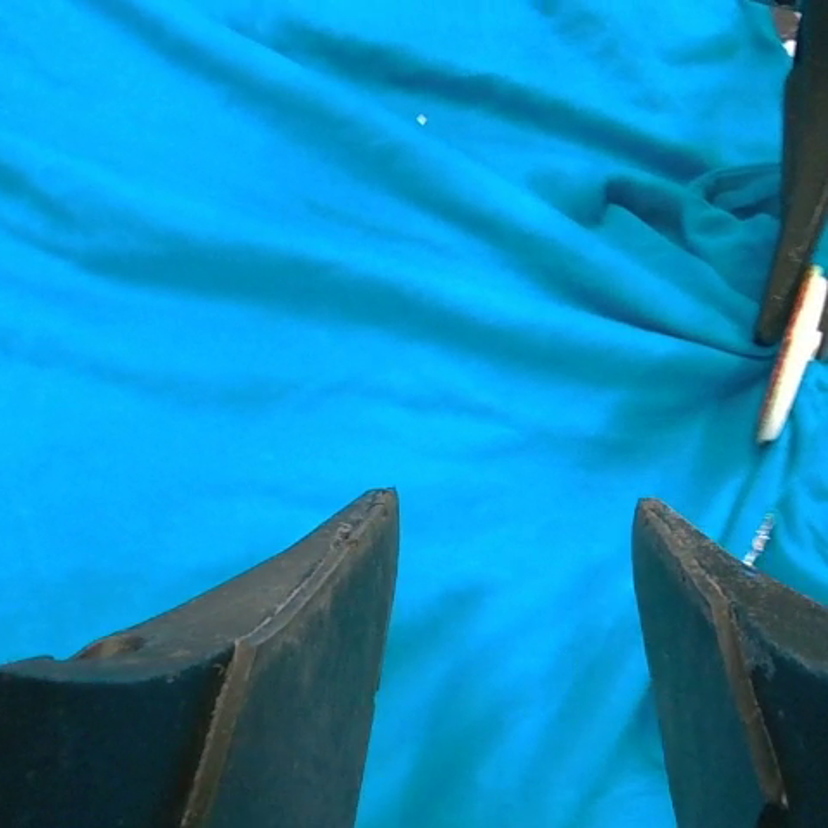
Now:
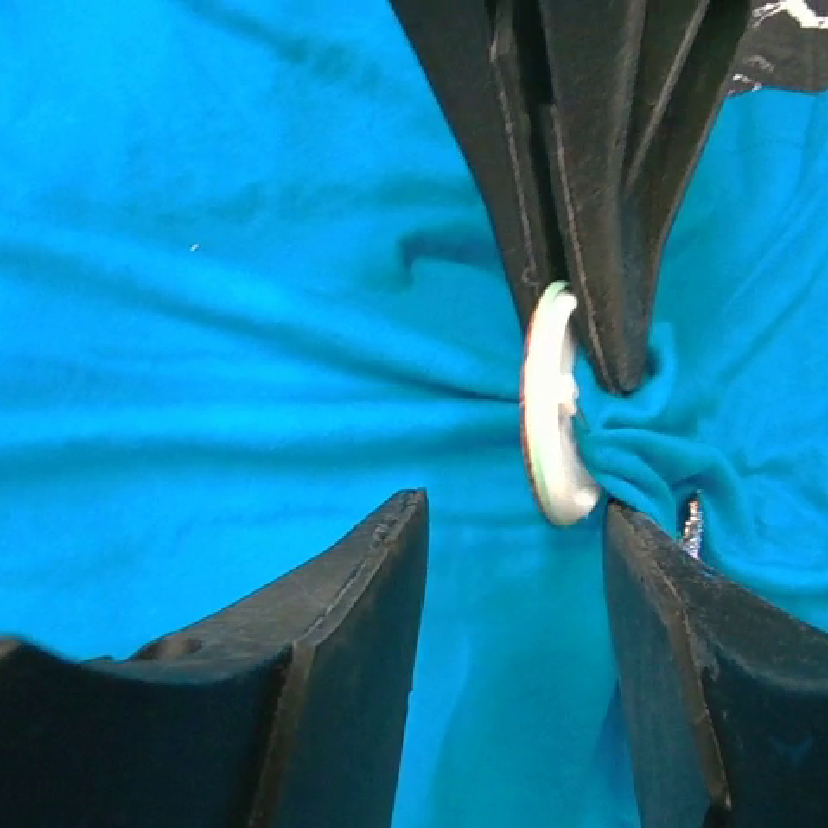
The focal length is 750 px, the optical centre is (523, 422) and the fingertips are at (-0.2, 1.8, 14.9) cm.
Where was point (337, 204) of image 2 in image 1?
[555, 125]
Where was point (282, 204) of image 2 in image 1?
[507, 104]
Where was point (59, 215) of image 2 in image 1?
[286, 46]
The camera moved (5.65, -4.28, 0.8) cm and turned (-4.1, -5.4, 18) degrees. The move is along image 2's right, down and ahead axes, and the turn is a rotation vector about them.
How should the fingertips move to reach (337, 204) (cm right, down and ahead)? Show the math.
In image 1: (555, 125)
Lens distortion: small
Without the rotation = (555, 125) rotated by (4.1, 5.4, -18) degrees = (522, 55)
Shift in x = 522 - 337 = 185 px
Pixels from centre = 522 - 523 = -1 px
Depth = (focal length × move right - pixels from centre × move ahead) / shift = (750 × 5.65 - (-1) × 0.8) / 185 = (4237.5 - (-0.8)) / 185 = 4238.3 / 185 = 22.9 cm
Right of the camera = (x - centre x) × depth / focal length = (337 - 523) × 22.9 / 750 = -5.7 cm
Down from the camera = (y - centre y) × depth / focal length = (204 - 422) × 22.9 / 750 = -6.7 cm
Offset = (right, down, depth) - fingertips = (-5.7, -6.7, 22.9) - (-0.2, 1.8, 14.9) = (-5.5, -8.5, 8.0) cm
Is that point where the fingertips would close? no
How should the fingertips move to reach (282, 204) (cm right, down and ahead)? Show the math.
In image 1: (507, 104)
Lens distortion: small
Without the rotation = (507, 104) rotated by (4.1, 5.4, -18) degrees = (468, 51)
Shift in x = 468 - 282 = 186 px
Pixels from centre = 468 - 523 = -55 px
Depth = (focal length × move right - pixels from centre × move ahead) / shift = (750 × 5.65 - (-55) × 0.8) / 186 = (4237.5 - (-44)) / 186 = 4281.5 / 186 = 23.0 cm
Right of the camera = (x - centre x) × depth / focal length = (282 - 523) × 23.0 / 750 = -7.4 cm
Down from the camera = (y - centre y) × depth / focal length = (204 - 422) × 23.0 / 750 = -6.7 cm
Offset = (right, down, depth) - fingertips = (-7.4, -6.7, 23.0) - (-0.2, 1.8, 14.9) = (-7.2, -8.5, 8.1) cm
Is that point where the fingertips would close? no
